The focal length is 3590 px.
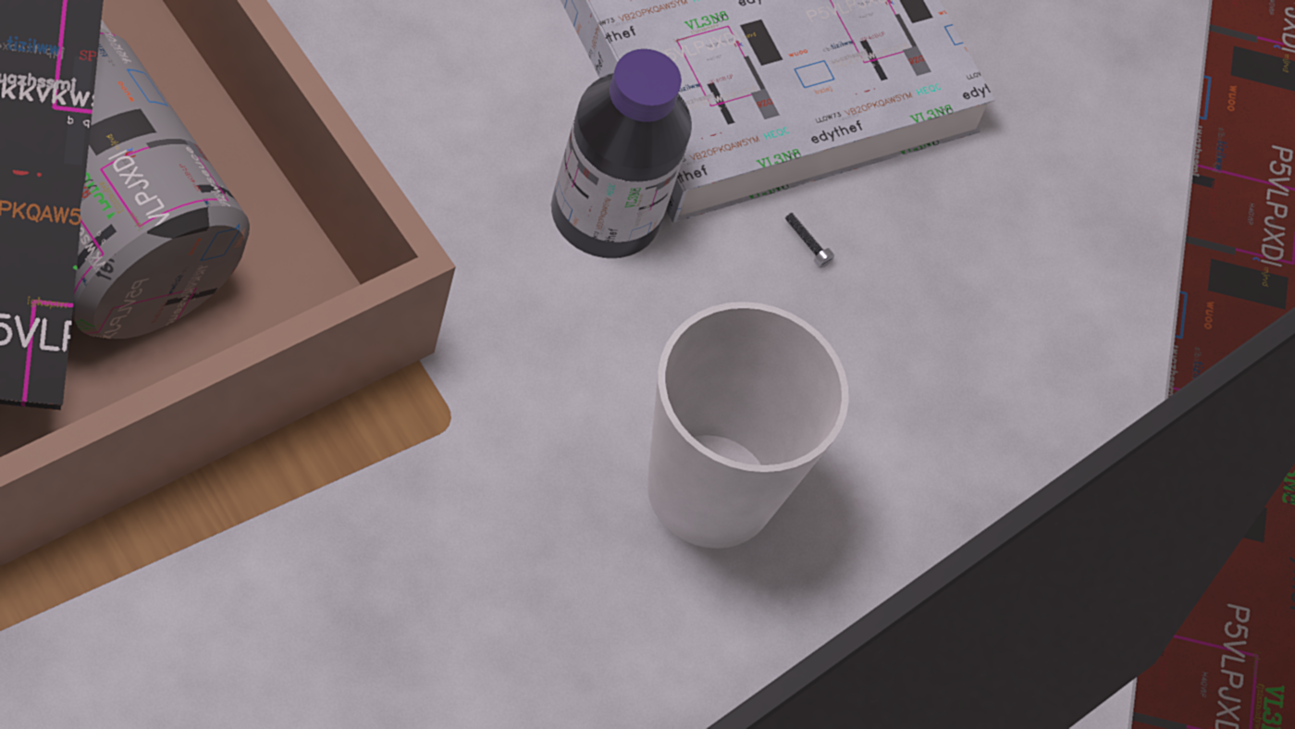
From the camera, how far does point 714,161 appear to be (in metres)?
1.658

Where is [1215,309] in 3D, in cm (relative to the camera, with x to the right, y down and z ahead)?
(42.0, -4.1, 265.2)

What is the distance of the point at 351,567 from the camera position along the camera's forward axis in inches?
61.17

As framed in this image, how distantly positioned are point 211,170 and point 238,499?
0.470 feet

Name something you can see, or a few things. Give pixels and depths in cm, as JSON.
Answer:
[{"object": "cup", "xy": [740, 413], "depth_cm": 159.8}]

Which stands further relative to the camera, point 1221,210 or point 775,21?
point 1221,210

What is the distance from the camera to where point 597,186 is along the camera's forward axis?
5.278 ft

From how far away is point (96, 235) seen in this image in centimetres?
152.0

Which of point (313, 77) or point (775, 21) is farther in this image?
point (775, 21)

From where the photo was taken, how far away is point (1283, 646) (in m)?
2.520

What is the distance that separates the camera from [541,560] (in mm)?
1572

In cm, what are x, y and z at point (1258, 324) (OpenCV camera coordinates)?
(45.2, -3.0, 265.2)

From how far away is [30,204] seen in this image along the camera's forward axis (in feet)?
4.989

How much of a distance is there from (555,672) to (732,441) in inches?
5.60

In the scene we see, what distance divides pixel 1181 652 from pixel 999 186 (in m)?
0.863

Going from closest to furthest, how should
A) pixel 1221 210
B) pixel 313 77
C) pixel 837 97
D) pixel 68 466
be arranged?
pixel 68 466
pixel 313 77
pixel 837 97
pixel 1221 210

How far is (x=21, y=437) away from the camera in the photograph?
155.4 centimetres

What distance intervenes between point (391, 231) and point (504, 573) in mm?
157
